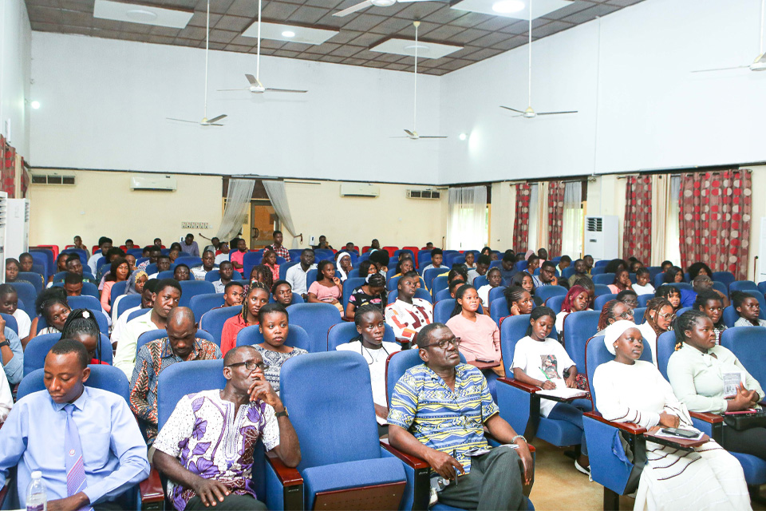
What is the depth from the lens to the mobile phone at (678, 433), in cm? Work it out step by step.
Edge pixels: (661, 429), (700, 436)
Physical size across the view: about 21.3 cm
Size in pixels = sqrt((700 - 661)^2 + (436 - 429)^2) = 40 px
Focal length: about 620 px
Depth = focal length * physical size / size in pixels = 620 * 21.3 / 40 = 330.1 cm
